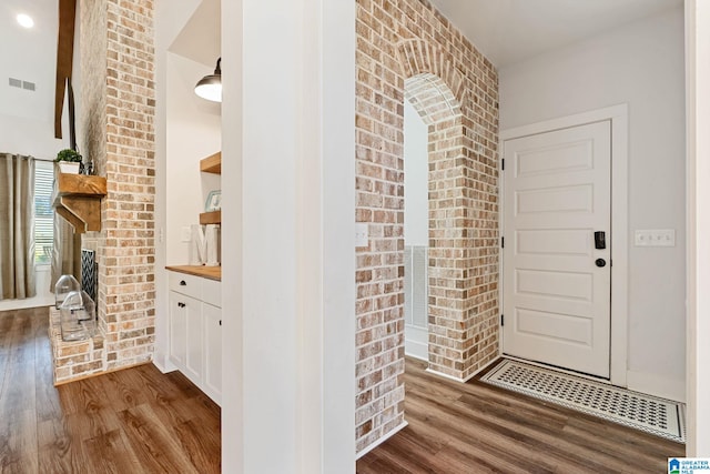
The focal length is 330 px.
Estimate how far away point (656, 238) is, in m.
2.352
